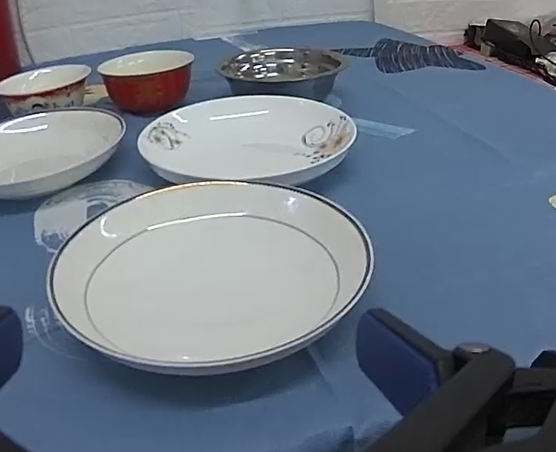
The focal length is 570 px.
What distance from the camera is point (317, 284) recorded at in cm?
31.8

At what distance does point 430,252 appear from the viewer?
35.9 cm

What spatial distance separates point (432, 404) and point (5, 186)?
0.401m

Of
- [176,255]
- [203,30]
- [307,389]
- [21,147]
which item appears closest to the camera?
[307,389]

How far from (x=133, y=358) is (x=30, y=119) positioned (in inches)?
15.44

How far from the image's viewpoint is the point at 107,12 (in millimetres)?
924

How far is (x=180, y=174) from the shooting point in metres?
0.411

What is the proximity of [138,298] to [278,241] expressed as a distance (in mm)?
95

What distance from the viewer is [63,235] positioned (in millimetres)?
393

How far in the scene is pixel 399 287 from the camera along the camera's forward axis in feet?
1.077

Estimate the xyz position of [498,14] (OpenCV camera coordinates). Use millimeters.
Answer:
(524, -473, 1192)

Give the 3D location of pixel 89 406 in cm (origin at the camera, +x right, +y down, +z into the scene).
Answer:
(-8.7, 8.7, 25.2)

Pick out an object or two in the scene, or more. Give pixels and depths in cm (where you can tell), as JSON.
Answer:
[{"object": "red bowl", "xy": [145, 80], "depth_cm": 57.2}, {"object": "bench", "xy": [487, 157], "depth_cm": 48.0}, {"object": "white patterned bowl", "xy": [41, 88]}, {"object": "steel bowl", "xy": [279, 72]}]

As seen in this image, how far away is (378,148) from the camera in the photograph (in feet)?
1.653

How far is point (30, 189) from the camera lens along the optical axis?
0.415 m

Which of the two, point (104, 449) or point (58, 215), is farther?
point (58, 215)

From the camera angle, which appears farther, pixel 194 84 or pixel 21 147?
pixel 194 84

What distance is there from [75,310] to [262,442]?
0.122 metres
